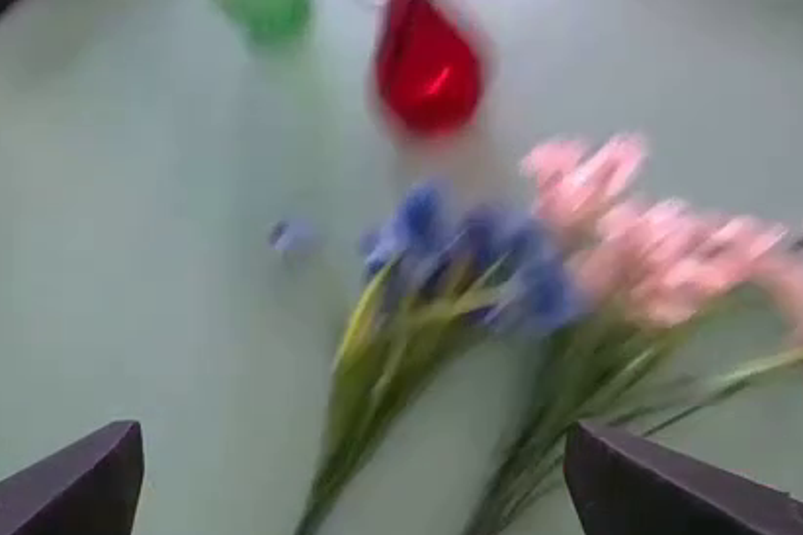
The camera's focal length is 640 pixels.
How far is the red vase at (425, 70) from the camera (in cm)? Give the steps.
Actual size: about 6.0 cm
Edge pixels: (374, 70), (483, 70)
Size in pixels = 483 - 374 = 109 px
Depth = focal length * actual size / size in pixels = 640 * 6.0 / 109 = 35.2 cm
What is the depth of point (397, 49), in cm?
33.9
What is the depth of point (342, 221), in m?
0.380
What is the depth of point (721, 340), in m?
0.285
